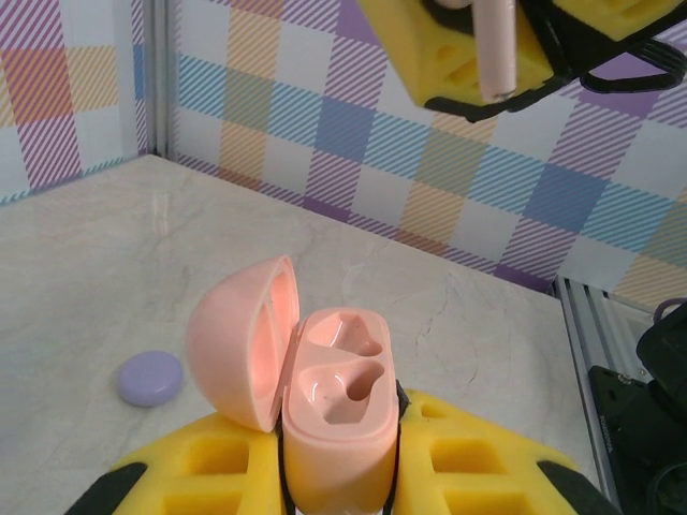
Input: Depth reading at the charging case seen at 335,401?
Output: 7.7 cm
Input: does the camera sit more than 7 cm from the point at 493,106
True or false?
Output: True
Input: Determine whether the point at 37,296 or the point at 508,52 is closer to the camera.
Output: The point at 508,52
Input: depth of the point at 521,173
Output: 62.4 cm
